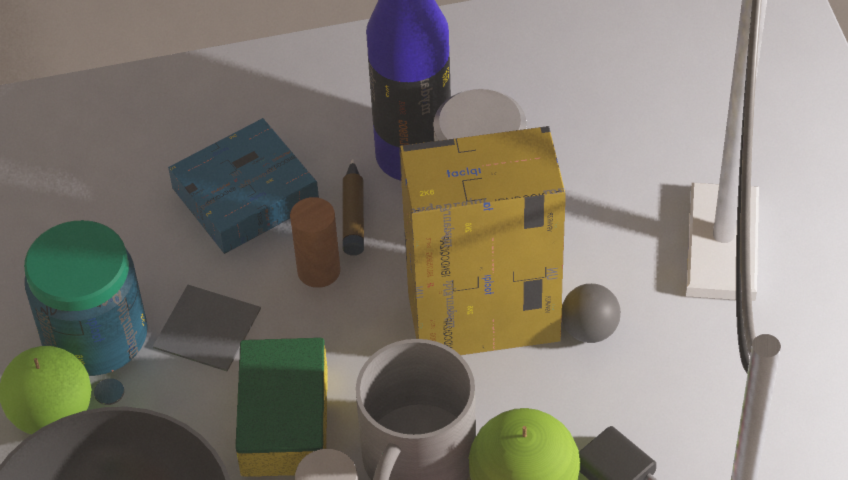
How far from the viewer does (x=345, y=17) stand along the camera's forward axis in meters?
3.013

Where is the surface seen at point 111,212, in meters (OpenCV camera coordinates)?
(-0.238, -0.021, 1.640)

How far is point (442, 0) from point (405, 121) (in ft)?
4.782

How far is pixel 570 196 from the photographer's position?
163.6 cm

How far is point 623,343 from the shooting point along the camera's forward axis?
1.551 metres

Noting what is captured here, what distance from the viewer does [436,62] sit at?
5.096 feet

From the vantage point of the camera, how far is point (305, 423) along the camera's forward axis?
1.474 m

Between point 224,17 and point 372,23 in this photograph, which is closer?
point 372,23

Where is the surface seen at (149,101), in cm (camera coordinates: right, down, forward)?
(-21.8, -11.0, 170.7)

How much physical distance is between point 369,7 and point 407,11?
1.516 metres

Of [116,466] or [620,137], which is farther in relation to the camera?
[620,137]

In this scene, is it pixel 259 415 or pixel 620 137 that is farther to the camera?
pixel 620 137

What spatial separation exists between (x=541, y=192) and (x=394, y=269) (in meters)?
0.213

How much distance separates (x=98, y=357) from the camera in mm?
1524

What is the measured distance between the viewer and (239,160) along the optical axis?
1.632 meters

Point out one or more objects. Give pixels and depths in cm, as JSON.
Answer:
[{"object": "tile", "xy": [207, 327], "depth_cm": 156.8}, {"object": "cylinder", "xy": [315, 242], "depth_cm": 154.7}]

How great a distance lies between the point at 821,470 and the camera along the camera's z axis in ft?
4.860

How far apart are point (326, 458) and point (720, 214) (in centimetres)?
34.4
